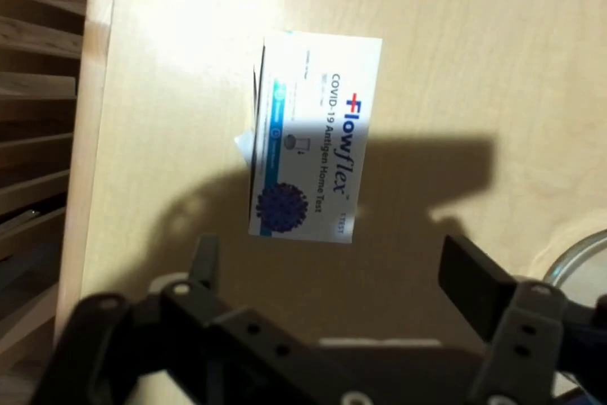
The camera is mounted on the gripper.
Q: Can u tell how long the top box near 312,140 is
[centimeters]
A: around 16.3 cm
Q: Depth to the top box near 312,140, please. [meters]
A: around 0.328 m
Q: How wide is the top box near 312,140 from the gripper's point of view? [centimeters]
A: around 8.8 cm
